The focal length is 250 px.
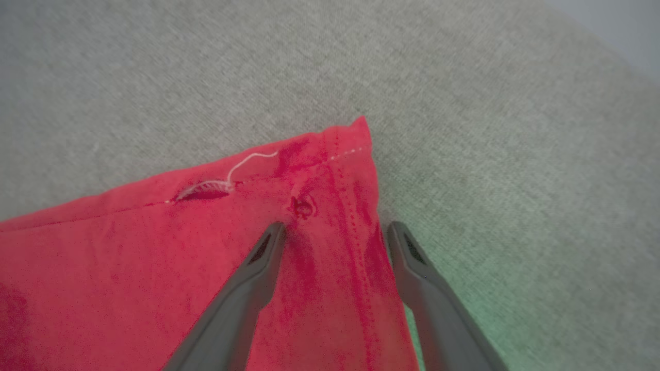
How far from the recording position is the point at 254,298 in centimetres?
7.4

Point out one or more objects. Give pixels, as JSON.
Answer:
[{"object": "loose white thread", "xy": [236, 165]}]

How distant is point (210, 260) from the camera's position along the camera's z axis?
112mm

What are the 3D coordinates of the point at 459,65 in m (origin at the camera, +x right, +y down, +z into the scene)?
(0.064, -0.059, 0.125)

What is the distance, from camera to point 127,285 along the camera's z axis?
0.12 metres

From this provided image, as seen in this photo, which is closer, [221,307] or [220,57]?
[221,307]

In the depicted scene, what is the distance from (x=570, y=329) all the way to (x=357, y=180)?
0.371 ft

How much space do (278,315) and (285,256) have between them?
0.02 meters

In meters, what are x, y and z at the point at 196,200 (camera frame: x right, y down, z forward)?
(-0.059, 0.007, 0.113)

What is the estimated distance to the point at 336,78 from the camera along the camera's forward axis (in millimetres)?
122

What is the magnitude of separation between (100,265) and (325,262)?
0.11m

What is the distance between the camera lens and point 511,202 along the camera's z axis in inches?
4.47

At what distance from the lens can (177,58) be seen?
12.4cm

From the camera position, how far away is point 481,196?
114 millimetres

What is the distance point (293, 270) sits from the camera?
0.367ft

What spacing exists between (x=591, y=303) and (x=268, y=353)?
0.14 meters

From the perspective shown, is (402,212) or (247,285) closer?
(247,285)
